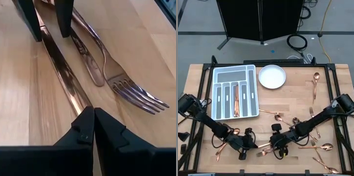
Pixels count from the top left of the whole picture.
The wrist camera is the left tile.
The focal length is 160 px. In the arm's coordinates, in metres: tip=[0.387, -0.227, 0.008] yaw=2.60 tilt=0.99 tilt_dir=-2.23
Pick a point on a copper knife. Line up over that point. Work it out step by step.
Copper knife: pixel (66, 79)
Going straight down, the gripper lands at: (91, 124)
Error right in the picture ≈ -0.023 m
Error up in the picture ≈ 0.039 m
Picture right, in the arm's axes = (cos(yaw), sin(yaw)) = (cos(2.60), sin(2.60)) = (-0.857, 0.516)
Picture up, in the arm's axes = (-sin(yaw), cos(yaw)) = (-0.516, -0.857)
Move = error right × picture right + error up × picture up = -0.023 × (-0.857, 0.516) + 0.039 × (-0.516, -0.857) = (0.000, -0.045) m
New position = tip + move = (0.387, -0.227) + (0.000, -0.045) = (0.387, -0.272) m
Length of the move = √(0.000² + (-0.045)²) = 0.045 m
Lined up already (within 0.02 m)? 0.045 ≥ 0.02, so no
